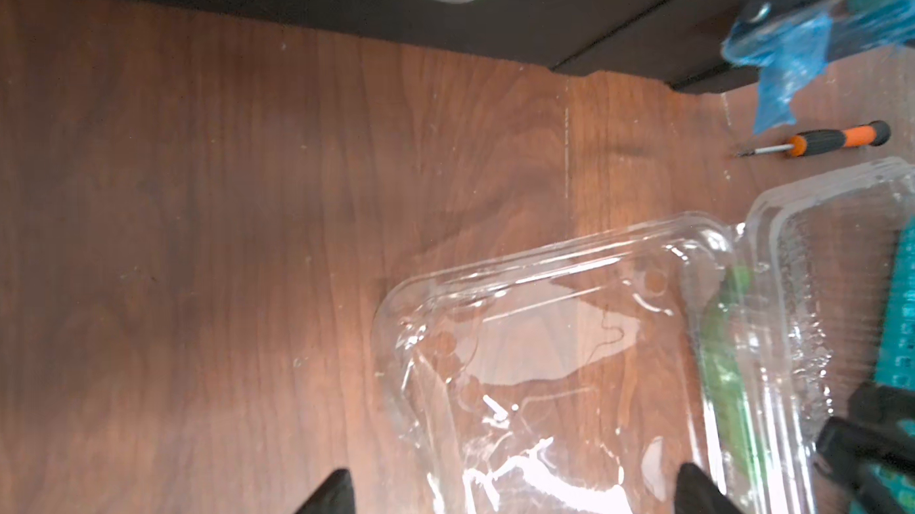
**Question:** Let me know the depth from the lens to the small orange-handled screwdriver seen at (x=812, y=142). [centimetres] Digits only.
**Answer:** 25.3

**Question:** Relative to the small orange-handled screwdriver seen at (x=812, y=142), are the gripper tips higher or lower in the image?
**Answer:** lower

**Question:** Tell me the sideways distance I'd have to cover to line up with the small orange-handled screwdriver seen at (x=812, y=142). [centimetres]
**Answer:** right by 16.7

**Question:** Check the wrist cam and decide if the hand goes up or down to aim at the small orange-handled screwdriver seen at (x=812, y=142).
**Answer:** up

